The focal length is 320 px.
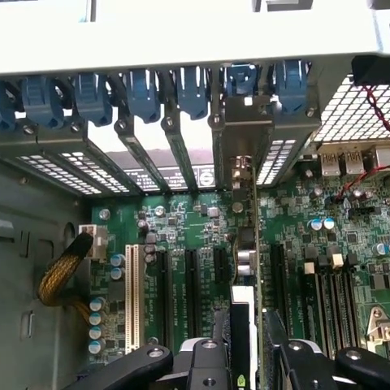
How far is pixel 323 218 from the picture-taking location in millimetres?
231

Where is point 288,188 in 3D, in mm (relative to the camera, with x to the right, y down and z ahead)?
(71, -5, 239)

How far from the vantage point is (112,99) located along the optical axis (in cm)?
13.9

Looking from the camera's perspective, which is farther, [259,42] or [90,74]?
[90,74]

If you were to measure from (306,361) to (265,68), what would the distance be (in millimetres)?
109

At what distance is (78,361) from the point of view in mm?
219

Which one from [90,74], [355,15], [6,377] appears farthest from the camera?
[6,377]

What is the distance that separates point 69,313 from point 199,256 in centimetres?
9.4

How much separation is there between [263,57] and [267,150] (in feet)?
0.21

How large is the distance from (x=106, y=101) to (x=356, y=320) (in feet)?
0.69

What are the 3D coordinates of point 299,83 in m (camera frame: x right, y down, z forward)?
(0.041, -0.044, 0.123)

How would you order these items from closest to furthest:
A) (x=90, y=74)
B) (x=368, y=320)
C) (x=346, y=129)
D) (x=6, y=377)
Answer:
(x=90, y=74)
(x=6, y=377)
(x=346, y=129)
(x=368, y=320)

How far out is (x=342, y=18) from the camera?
0.10 meters

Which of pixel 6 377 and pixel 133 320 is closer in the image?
pixel 6 377

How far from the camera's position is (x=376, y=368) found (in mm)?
91

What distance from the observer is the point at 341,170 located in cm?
23.1

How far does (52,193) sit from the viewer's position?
0.21 meters

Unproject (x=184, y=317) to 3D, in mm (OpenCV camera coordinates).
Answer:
(-7, 86, 224)

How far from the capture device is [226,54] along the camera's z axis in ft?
0.32

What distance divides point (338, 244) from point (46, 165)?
0.20 m

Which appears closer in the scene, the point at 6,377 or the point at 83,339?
the point at 6,377

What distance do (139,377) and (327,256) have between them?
0.518 feet

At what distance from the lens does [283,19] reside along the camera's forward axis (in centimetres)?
9.9
